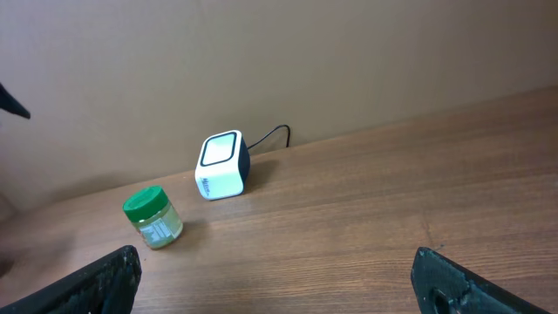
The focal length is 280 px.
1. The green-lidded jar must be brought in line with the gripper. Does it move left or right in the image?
Right
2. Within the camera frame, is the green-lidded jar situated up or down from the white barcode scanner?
Down
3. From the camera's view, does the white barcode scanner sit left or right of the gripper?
Left
